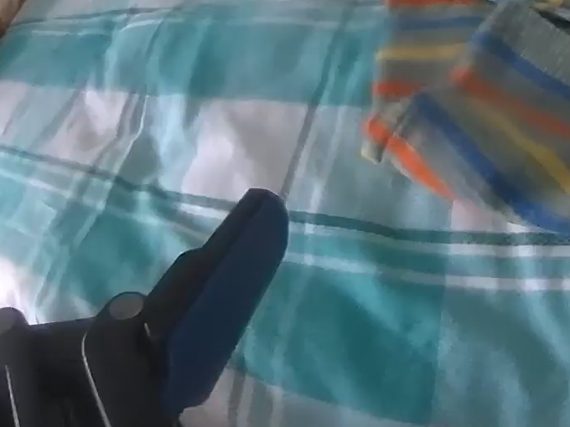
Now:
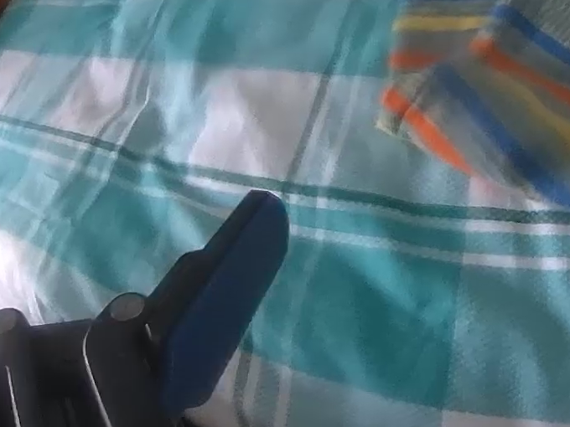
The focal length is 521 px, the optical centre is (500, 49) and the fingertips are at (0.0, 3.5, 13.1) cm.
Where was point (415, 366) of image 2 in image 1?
[401, 386]
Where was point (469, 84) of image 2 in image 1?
[449, 113]
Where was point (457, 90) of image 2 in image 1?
[437, 118]
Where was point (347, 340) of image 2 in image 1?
[335, 361]
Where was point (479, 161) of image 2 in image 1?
[460, 186]
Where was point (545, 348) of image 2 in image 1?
[527, 366]
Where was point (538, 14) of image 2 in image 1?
[517, 41]
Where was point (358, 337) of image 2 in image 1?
[346, 359]
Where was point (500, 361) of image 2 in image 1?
[483, 379]
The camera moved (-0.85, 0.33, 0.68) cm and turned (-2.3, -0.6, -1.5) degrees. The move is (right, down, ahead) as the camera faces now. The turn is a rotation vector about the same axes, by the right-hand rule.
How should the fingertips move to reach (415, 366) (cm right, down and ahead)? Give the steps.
In image 1: (401, 386)
Lens distortion: too large to triangulate
Depth by eye ≈ 18.6 cm
Right of the camera ≈ -3.6 cm
Down from the camera ≈ 13.3 cm
Offset = (right, down, depth) - fingertips = (-3.6, 13.3, 18.6) - (0.0, 3.5, 13.1) = (-3.6, 9.8, 5.5) cm
Is that point where the fingertips would close? no
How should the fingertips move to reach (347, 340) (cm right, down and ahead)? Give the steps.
In image 1: (335, 361)
Lens distortion: too large to triangulate
Depth by eye ≈ 19.4 cm
Right of the camera ≈ -6.7 cm
Down from the camera ≈ 12.7 cm
Offset = (right, down, depth) - fingertips = (-6.7, 12.7, 19.4) - (0.0, 3.5, 13.1) = (-6.7, 9.2, 6.3) cm
Is that point where the fingertips would close? no
